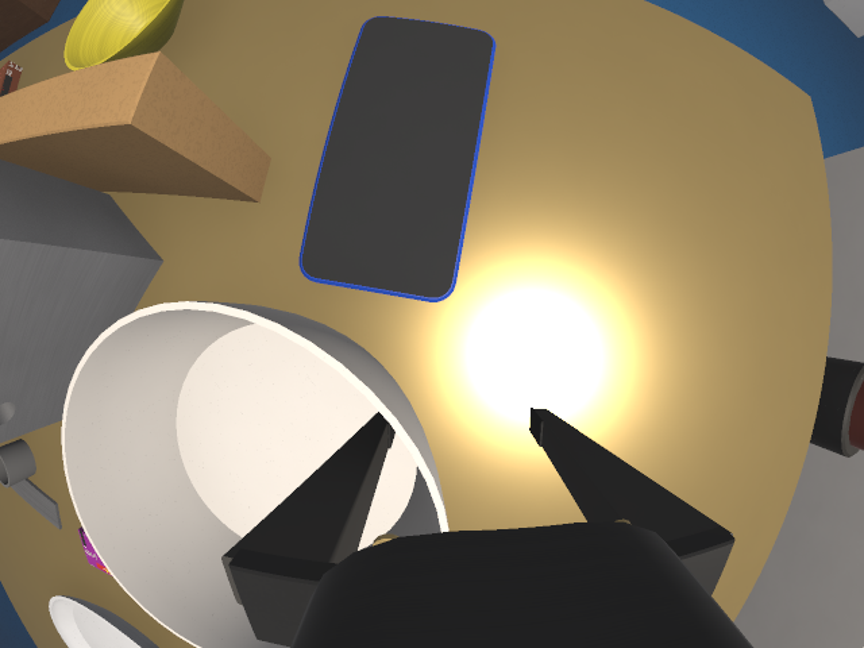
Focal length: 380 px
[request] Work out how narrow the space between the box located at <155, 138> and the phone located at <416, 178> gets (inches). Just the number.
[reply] 1.2
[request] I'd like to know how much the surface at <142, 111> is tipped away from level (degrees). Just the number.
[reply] 89
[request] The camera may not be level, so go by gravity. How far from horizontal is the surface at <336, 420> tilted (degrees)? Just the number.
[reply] 0
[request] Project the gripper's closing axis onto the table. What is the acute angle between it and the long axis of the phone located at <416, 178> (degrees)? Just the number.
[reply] 80
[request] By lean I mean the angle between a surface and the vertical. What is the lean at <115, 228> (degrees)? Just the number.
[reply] 0
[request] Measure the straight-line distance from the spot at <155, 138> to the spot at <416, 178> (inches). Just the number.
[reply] 4.5
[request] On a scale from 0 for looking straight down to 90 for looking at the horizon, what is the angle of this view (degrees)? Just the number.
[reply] 4
